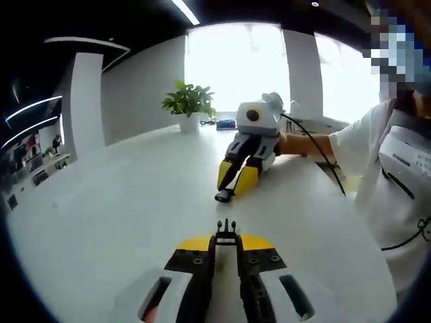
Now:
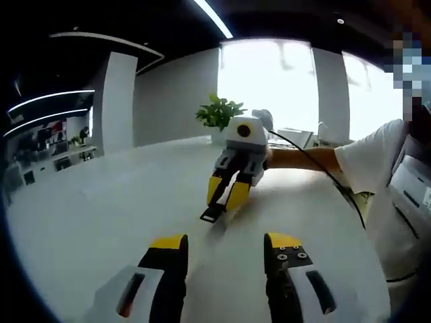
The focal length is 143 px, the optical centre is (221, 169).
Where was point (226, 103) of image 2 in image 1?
[192, 88]
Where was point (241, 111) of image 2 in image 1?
[208, 95]
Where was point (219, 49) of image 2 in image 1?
[186, 36]
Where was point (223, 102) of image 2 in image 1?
[190, 88]
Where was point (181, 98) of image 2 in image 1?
[148, 90]
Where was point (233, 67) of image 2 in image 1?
[200, 53]
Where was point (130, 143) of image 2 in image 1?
[102, 143]
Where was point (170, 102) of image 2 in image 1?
[137, 95]
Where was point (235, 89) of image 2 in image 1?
[202, 75]
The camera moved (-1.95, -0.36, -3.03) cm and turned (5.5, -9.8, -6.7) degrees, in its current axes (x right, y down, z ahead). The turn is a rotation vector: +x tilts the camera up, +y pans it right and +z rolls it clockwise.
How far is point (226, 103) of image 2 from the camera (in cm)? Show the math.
Same point in image 1: (192, 88)
Lens distortion: too large to triangulate
Estimated depth ≈ 97.4 cm
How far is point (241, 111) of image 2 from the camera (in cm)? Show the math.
Same point in image 1: (208, 95)
Lens distortion: too large to triangulate
Estimated depth ≈ 96.4 cm
